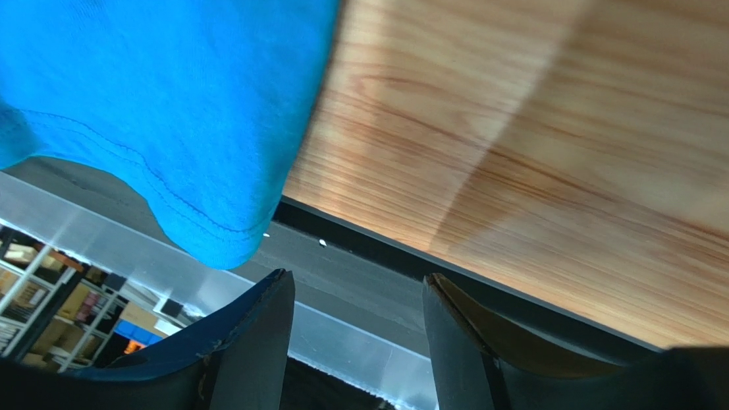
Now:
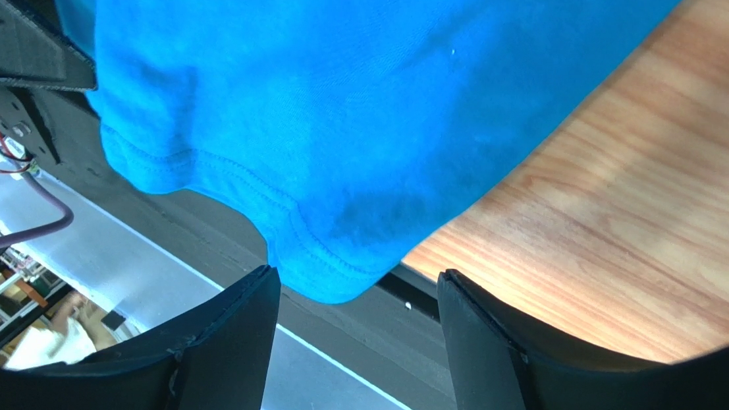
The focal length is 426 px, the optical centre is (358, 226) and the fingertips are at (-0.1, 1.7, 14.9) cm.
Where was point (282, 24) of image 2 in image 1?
out of view
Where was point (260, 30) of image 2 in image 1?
out of view
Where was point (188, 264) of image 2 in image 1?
[133, 229]
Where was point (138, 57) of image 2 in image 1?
out of view
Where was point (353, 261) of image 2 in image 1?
[219, 218]
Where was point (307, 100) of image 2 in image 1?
[79, 29]
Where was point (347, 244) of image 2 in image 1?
[206, 198]
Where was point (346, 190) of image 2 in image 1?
[175, 135]
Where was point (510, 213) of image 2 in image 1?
[360, 128]
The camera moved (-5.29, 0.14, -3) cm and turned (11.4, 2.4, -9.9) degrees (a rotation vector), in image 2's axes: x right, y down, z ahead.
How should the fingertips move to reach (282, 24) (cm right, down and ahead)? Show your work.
Same point in image 1: out of view, so can't triangulate
Depth by eye ≈ 13.0 cm
Right of the camera = (x - centre x) · depth / focal length = (282 - 358) · 13.0 / 426 = -2.3 cm
Down from the camera = (y - centre y) · depth / focal length = (24 - 226) · 13.0 / 426 = -6.2 cm
From the fingertips = (right, down, depth) - fingertips = (-2.3, -6.2, 13.0) - (-0.1, 1.7, 14.9) = (-2.2, -7.9, -1.9) cm
Would the fingertips close on that exact spot? no
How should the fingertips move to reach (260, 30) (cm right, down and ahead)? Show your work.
Same point in image 1: out of view, so can't triangulate
Depth by eye ≈ 13.4 cm
Right of the camera = (x - centre x) · depth / focal length = (260 - 358) · 13.4 / 426 = -3.1 cm
Down from the camera = (y - centre y) · depth / focal length = (30 - 226) · 13.4 / 426 = -6.2 cm
From the fingertips = (right, down, depth) - fingertips = (-3.1, -6.2, 13.4) - (-0.1, 1.7, 14.9) = (-3.0, -7.9, -1.5) cm
Would the fingertips close on that exact spot? no
